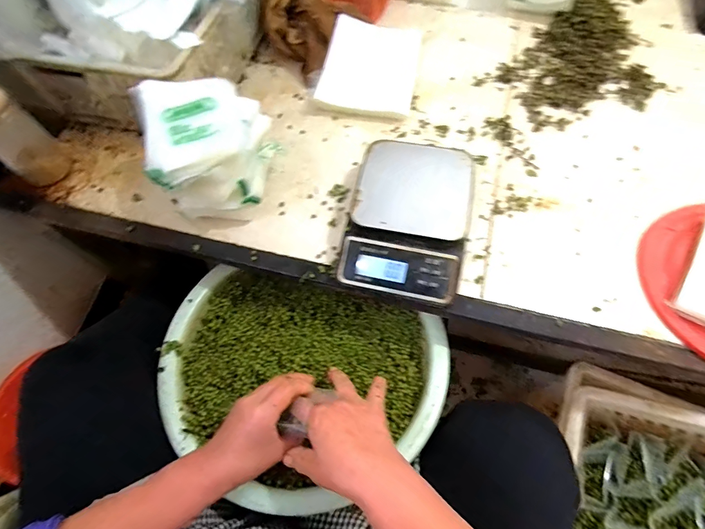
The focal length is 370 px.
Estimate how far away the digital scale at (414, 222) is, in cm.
48.8
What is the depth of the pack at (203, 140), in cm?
48.7
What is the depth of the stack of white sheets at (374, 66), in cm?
63.3
